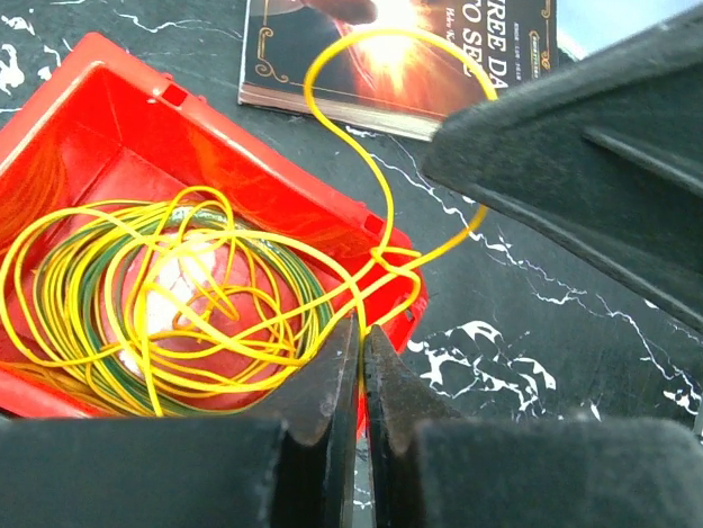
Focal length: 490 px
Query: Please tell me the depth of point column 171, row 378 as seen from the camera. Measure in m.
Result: approximately 0.216 m
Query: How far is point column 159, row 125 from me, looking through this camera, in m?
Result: approximately 0.195 m
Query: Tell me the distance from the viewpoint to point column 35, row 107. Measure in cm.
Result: approximately 16.3 cm
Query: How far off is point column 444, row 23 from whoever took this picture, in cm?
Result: approximately 30.4 cm
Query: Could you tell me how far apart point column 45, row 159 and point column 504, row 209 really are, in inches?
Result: approximately 6.3 in
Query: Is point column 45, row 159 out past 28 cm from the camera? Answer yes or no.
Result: no
